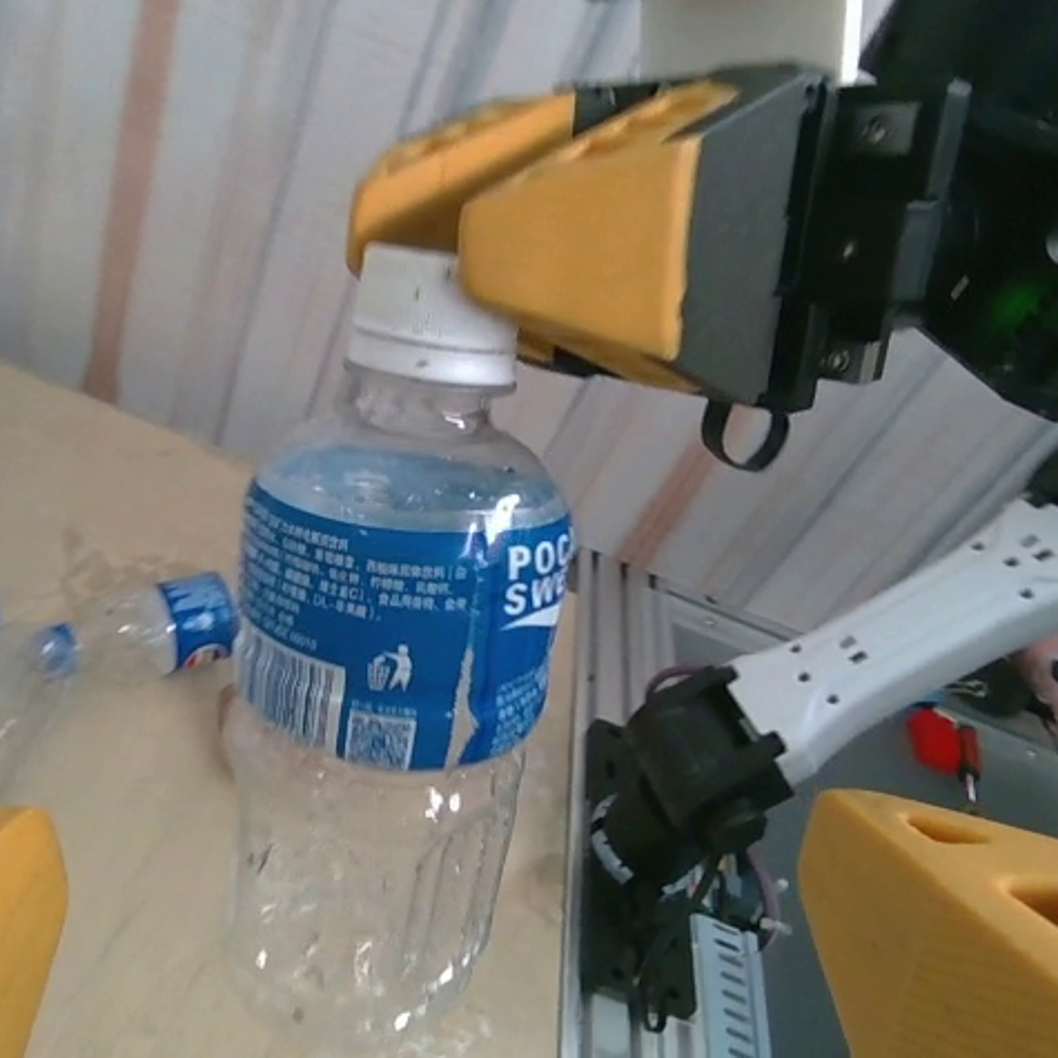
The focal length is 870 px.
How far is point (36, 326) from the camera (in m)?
0.788
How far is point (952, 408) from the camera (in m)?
0.683
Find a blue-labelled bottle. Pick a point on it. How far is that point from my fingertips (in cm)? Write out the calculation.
Where the fingertips would meet: pixel (423, 834), depth ≈ 9.4 cm
Blue-labelled bottle: pixel (406, 635), depth ≈ 15.1 cm
Ahead = object depth − fingertip depth = 15.1 − 9.4 = 5.7 cm
Right of the fingertips ≈ -0.3 cm
Down from the fingertips ≈ -1.4 cm
Total distance = √(ahead² + right² + down²) = √(5.7² + (-0.3)² + (-1.4)²) = 5.9 cm
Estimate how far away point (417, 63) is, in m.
0.614
